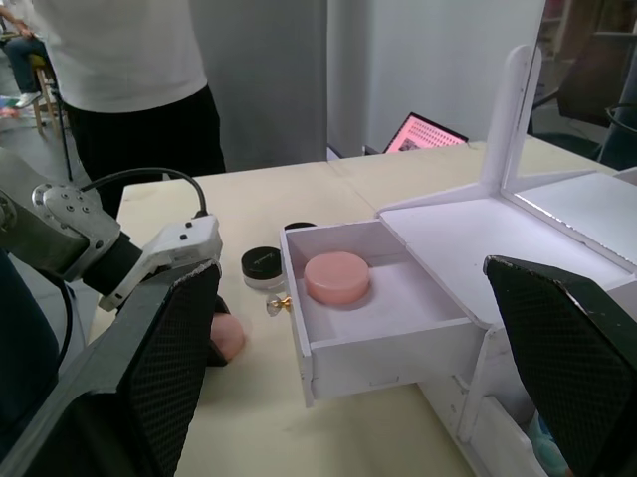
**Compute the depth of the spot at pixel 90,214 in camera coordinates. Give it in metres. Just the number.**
0.298

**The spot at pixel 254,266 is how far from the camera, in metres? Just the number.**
0.435

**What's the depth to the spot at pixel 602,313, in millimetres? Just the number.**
68

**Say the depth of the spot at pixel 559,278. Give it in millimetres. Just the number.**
79

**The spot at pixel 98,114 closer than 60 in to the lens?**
Yes.

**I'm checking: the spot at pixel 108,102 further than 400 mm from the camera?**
Yes.

